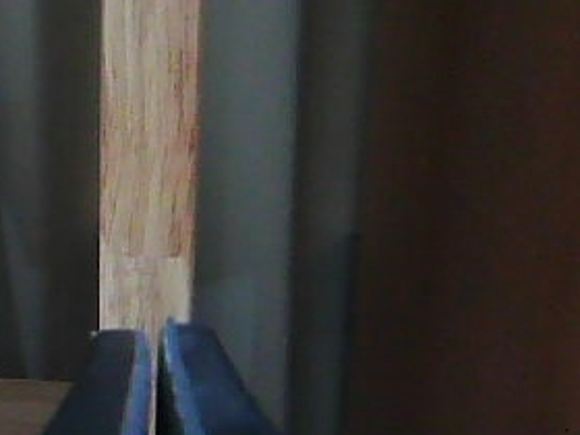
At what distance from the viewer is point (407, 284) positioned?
0.596 m

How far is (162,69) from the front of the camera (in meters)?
0.225

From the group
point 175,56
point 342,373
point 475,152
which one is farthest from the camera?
point 342,373

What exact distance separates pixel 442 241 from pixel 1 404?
0.241 m

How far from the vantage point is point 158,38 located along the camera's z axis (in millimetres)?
224

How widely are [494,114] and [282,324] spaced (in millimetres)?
228

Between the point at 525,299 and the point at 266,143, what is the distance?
205mm

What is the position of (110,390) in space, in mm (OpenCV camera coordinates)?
(-17, 17, 99)

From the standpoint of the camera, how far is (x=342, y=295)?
0.650 meters

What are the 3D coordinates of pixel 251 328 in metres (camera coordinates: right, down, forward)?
(-0.025, 0.072, 0.672)

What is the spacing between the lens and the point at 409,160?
58.4 centimetres

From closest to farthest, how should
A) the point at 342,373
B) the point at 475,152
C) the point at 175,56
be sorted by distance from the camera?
1. the point at 175,56
2. the point at 475,152
3. the point at 342,373

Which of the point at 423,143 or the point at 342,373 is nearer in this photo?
the point at 423,143

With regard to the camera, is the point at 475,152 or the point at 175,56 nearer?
the point at 175,56

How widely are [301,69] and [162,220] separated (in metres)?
0.371

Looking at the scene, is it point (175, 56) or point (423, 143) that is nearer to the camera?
point (175, 56)

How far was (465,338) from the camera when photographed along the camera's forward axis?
552mm

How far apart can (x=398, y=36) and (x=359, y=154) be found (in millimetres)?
78

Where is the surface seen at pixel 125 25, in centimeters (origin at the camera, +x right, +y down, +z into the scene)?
(-3.6, -4.3, 22.5)

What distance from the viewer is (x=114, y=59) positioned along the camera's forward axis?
0.738 ft

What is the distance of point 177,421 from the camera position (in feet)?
0.321

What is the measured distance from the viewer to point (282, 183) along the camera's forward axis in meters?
0.634

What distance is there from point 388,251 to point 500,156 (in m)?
0.132
